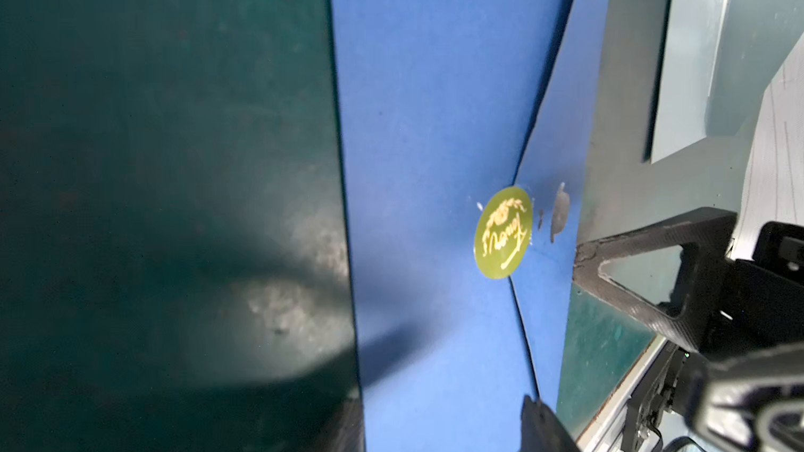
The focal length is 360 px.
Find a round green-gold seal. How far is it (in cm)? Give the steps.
Position in the image: (503, 241)
Opposite edges: (493, 279), (515, 186)
Apparent size = √((515 - 493)² + (279 - 186)²) = 96 px
Real size ≈ 3.2 cm
Depth = focal length · real size / apparent size = 360 · 3.2 / 96 = 12.0 cm
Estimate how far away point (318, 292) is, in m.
0.08
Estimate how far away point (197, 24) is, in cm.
5.6
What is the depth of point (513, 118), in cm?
11.4
